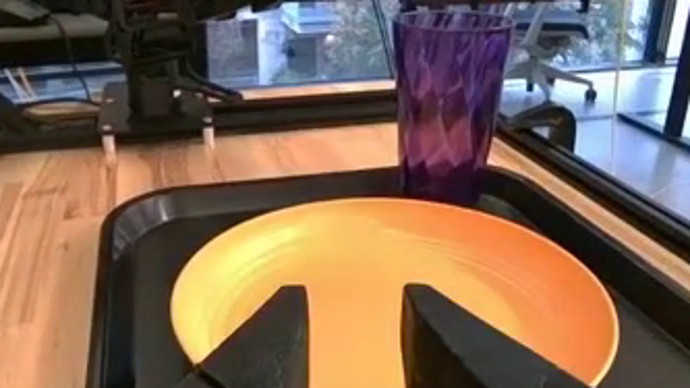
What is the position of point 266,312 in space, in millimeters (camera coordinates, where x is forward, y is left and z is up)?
(90, 11, -16)

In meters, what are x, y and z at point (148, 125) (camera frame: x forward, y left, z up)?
(0.717, 0.215, 0.074)

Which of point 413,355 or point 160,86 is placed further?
point 160,86

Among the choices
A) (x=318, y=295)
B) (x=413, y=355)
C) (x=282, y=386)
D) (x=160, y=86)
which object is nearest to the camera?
(x=282, y=386)

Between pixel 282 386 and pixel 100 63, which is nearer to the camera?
pixel 282 386

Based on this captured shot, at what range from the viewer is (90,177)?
635 mm

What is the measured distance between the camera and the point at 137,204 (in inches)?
20.82

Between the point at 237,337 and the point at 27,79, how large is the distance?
3.556 feet

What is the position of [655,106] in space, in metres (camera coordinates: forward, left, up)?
(3.711, -1.657, 0.466)

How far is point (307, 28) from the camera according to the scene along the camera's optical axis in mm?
3585

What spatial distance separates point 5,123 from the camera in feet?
2.226

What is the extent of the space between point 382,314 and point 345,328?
29mm

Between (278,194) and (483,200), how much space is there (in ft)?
0.582

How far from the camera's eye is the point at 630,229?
1.790 ft

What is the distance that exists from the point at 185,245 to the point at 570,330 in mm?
280

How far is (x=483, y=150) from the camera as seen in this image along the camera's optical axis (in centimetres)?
53.3

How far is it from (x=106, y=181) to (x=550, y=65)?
3669 mm

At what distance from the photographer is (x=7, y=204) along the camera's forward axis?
57.6 cm

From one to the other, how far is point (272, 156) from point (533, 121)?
27.8cm

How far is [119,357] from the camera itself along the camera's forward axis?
0.370 metres

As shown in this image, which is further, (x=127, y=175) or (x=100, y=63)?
(x=100, y=63)

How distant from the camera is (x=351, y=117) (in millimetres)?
801

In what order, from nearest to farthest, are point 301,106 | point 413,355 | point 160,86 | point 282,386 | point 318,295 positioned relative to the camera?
1. point 282,386
2. point 413,355
3. point 318,295
4. point 160,86
5. point 301,106
